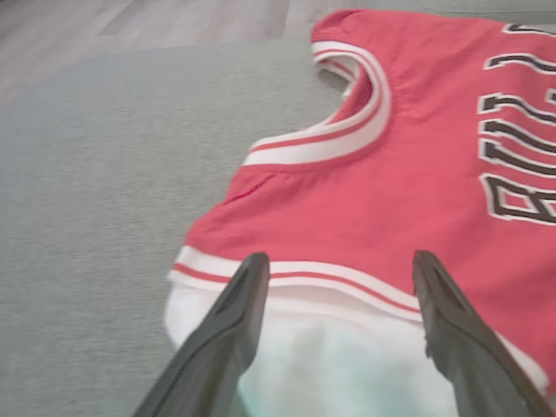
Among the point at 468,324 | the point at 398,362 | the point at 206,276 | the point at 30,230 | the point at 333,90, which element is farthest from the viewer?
the point at 333,90

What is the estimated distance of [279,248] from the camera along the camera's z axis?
17.4cm

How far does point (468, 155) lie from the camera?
7.27 inches

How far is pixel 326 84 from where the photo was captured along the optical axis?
11.06 inches

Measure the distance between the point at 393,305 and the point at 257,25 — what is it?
1483 millimetres

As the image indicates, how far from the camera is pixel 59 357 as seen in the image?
0.551 feet

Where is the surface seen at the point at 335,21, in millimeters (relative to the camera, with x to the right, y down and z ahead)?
(44, -142, 281)

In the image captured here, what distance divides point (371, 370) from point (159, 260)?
117 millimetres

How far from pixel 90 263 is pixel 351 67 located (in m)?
0.201

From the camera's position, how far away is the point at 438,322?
78 millimetres

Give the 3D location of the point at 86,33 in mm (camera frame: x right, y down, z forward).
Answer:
(-740, -684, 1585)

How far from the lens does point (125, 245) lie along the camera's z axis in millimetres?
202

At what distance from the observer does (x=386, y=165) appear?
201mm

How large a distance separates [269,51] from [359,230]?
9.50 inches

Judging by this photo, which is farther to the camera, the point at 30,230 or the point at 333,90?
the point at 333,90

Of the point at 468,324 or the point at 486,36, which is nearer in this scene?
the point at 468,324

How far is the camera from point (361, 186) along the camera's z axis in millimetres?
193
